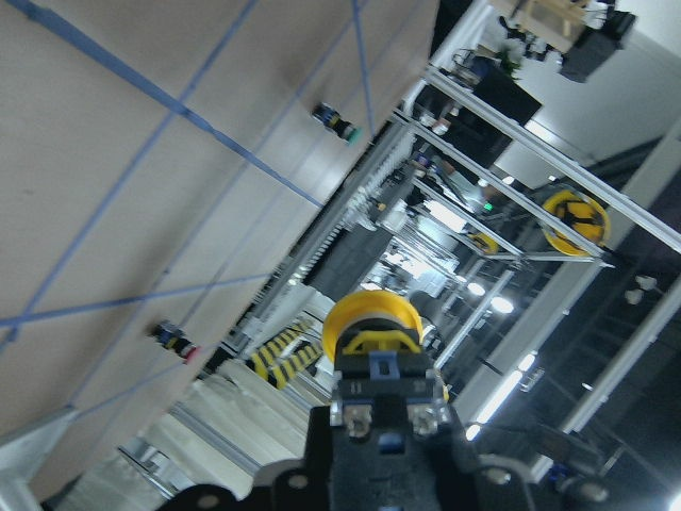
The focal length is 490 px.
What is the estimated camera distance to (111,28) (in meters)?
0.358

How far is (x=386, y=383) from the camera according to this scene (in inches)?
5.77

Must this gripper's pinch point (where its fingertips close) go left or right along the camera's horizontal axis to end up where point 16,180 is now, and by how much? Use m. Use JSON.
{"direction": "left", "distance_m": 0.264}

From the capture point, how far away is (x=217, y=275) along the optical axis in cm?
111.3

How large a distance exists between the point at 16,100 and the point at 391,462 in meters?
0.341

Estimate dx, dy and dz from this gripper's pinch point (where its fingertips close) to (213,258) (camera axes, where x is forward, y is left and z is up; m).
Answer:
(0.859, 0.285, 0.051)

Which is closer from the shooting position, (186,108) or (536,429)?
(536,429)

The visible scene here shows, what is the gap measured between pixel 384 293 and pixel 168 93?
38.5 cm

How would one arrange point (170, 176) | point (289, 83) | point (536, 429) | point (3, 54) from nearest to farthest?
point (3, 54), point (536, 429), point (170, 176), point (289, 83)

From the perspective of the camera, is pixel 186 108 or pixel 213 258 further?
pixel 213 258

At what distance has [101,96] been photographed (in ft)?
1.308

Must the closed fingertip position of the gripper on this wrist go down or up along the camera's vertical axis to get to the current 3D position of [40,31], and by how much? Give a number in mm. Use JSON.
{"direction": "up", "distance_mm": 198}

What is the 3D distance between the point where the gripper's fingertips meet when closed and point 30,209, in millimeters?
389

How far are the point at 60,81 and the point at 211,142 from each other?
0.303 m

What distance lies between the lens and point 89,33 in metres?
0.343

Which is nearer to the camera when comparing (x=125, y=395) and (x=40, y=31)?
(x=40, y=31)

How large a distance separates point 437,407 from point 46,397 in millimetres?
757

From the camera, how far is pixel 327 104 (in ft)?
3.325

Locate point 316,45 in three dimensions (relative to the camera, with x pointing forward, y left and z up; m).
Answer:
(0.748, 0.043, 0.318)

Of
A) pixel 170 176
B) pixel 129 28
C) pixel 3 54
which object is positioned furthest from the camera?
pixel 170 176

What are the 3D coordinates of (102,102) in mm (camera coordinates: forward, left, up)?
(405, 200, 125)

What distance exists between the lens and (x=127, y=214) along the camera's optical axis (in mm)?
578

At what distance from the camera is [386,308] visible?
0.627ft

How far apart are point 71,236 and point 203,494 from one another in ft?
1.564

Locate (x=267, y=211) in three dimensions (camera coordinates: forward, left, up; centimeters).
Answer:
(113.0, 17.8, 9.9)

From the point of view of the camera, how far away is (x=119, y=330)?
2.648 ft

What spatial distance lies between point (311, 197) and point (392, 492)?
1.219 metres
